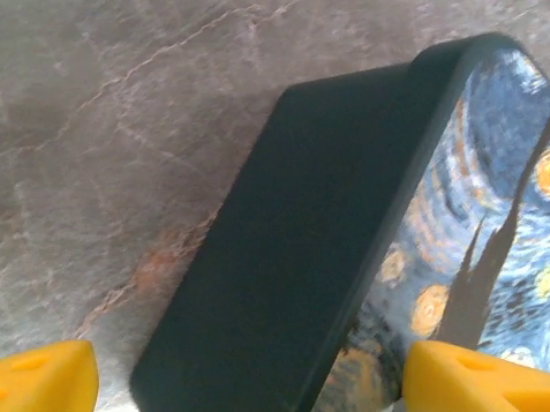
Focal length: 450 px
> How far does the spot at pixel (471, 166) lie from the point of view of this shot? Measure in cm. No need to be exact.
10 cm
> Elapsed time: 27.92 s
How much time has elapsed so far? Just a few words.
27.92 seconds
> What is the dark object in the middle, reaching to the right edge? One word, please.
Box
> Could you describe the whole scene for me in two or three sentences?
A dark, round-edged box lies at an angle on a grey surface with pale and rusty veins, like marble. Its right-hand face is decorated with a Starry Night style painting in blues and yellows. Two yellow gripper tips poke in at the bottom left and bottom right.
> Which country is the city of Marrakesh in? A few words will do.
Morocco
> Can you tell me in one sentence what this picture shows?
A dark box with a swirling blue and yellow painting on one face sits on a grey veined surface, with yellow gripper fingers at the bottom of the view.
